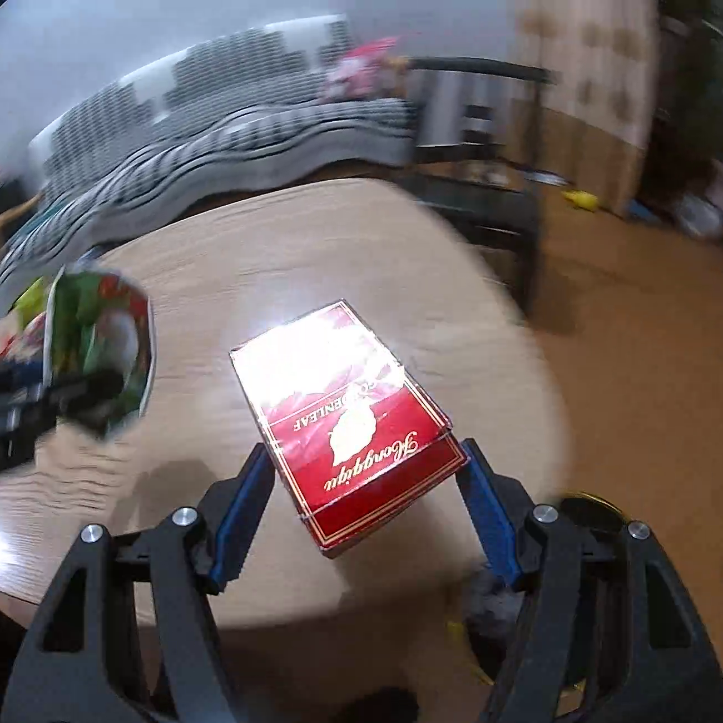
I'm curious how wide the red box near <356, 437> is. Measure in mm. 49 mm
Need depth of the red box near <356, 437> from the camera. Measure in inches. 3.8 in
